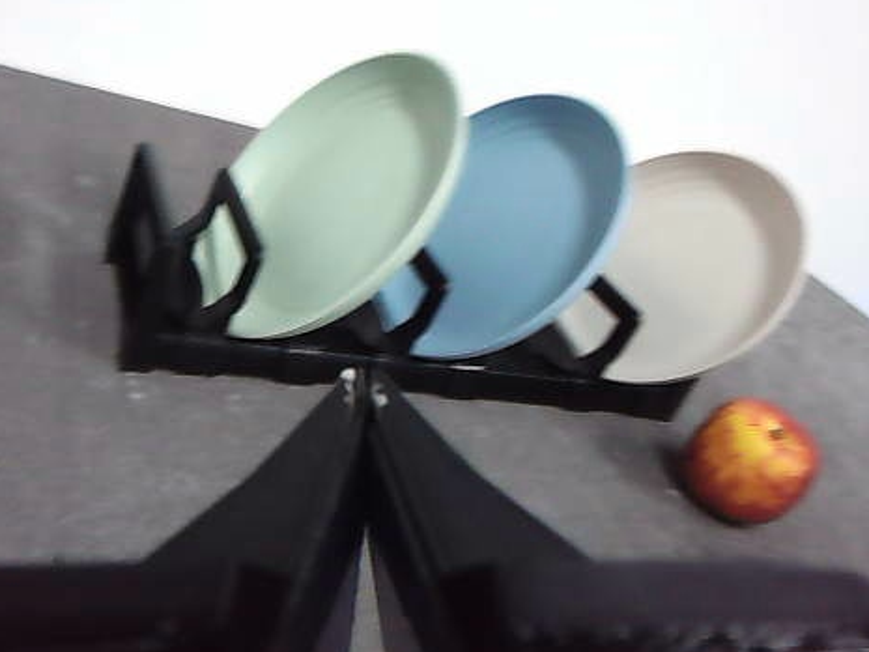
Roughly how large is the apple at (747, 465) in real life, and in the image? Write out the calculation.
True size ~ 7.6 cm
Edges: (714, 510), (787, 413)
Size in pixels = sqrt((787 - 714)**2 + (510 - 413)**2) = 121 px
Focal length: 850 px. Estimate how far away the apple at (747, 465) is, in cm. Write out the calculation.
Distance = focal length * true size / size in pixels = 850 * 7.6 / 121 = 53.4 cm
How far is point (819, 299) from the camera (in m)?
1.047
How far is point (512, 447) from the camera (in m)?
0.513
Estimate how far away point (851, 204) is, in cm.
110.7
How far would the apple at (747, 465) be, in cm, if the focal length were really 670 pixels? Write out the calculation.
Distance = focal length * true size / size in pixels = 670 * 7.6 / 121 = 42.1 cm
